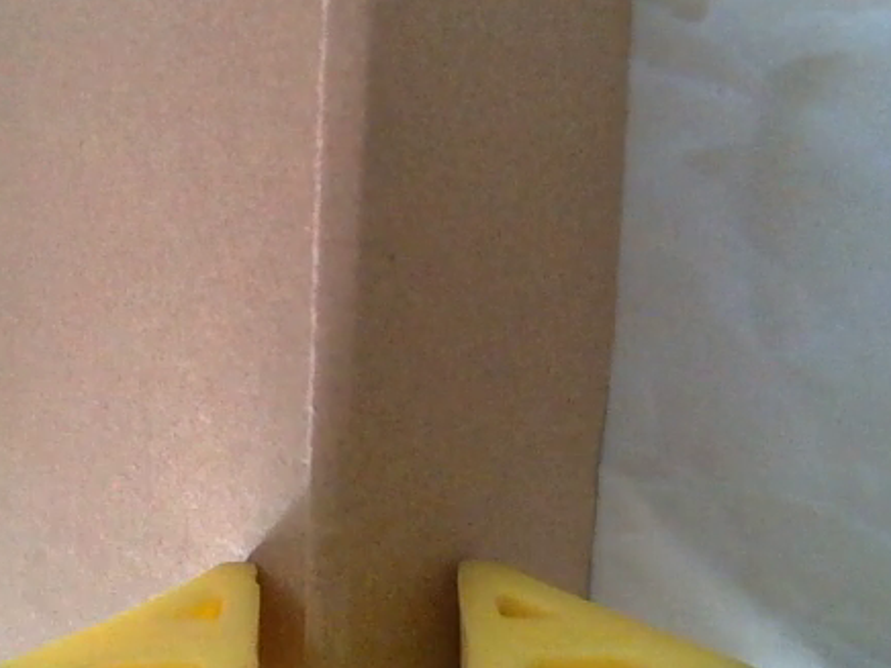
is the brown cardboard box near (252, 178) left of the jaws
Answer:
yes
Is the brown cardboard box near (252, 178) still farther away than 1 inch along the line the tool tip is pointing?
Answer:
no
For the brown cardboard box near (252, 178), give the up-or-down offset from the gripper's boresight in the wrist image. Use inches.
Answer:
1.9 inches up
